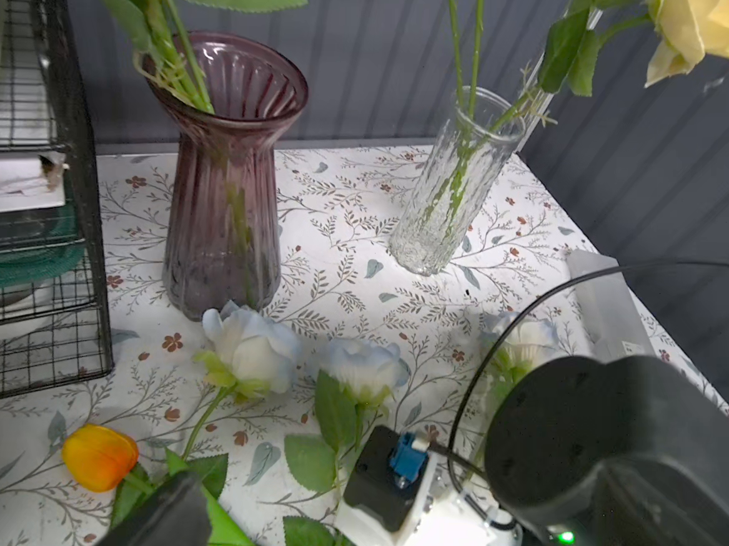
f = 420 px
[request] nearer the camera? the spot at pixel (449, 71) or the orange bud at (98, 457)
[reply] The orange bud at (98, 457)
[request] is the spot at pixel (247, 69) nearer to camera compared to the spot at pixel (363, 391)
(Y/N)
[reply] Y
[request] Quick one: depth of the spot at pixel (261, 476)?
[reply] Roughly 34.1 centimeters
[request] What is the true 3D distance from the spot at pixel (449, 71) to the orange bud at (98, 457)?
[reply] Roughly 61.1 centimeters
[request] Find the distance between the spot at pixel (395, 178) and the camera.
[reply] Roughly 60.4 centimeters
